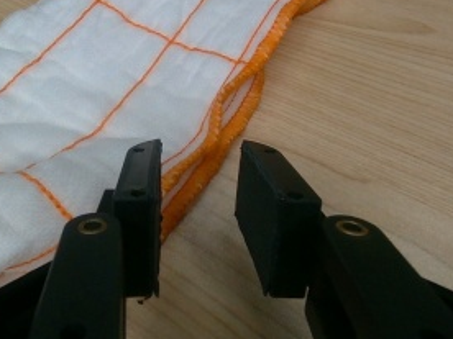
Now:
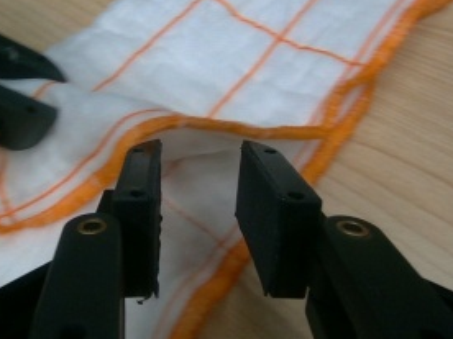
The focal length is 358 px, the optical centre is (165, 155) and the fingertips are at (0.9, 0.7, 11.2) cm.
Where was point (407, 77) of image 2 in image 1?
[295, 69]
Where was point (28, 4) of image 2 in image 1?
out of view
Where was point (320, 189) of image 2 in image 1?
[212, 187]
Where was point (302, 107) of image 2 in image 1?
[190, 110]
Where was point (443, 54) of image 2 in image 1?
[328, 44]
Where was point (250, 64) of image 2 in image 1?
[142, 70]
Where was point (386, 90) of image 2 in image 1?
[275, 83]
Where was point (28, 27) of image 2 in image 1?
out of view
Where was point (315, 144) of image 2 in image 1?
[207, 145]
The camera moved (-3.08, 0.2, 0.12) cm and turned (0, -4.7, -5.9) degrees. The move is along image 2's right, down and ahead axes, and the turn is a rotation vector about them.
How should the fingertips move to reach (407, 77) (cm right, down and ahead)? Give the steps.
Match in image 1: (295, 69)
Lens distortion: small
Corrected for the turn = (295, 69) rotated by (0, 4.7, 5.9) degrees = (338, 82)
Disparity in x = 338 - 407 = -69 px
Pixels from centre = 338 - 165 = 173 px
Depth = (focal length * move right - pixels from centre * move ahead) / disparity = (358 * (-3.08) - 173 * 0.12) / (-69) = (-1102.64 - 20.76) / (-69) = -1123.4 / (-69) = 16.3 cm
Right of the camera ≈ 11.2 cm
Down from the camera ≈ -3.6 cm
From the fingertips = (right, down, depth) - fingertips = (11.2, -3.6, 16.3) - (0.9, 0.7, 11.2) = (10.3, -4.3, 5.1) cm
Between the fingers? no
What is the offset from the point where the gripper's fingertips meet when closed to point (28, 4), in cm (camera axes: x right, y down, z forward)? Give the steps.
Match in image 1: out of view, so can't triangulate
Depth by eye ≈ 20.8 cm
Right of the camera = (x - centre x) * depth / focal length = (28 - 165) * 20.8 / 358 = -8.0 cm
Down from the camera = (y - centre y) * depth / focal length = (4 - 155) * 20.8 / 358 = -8.8 cm
From the fingertips = (right, down, depth) - fingertips = (-8.0, -8.8, 20.8) - (0.9, 0.7, 11.2) = (-8.9, -9.5, 9.6) cm
Between the fingers? no
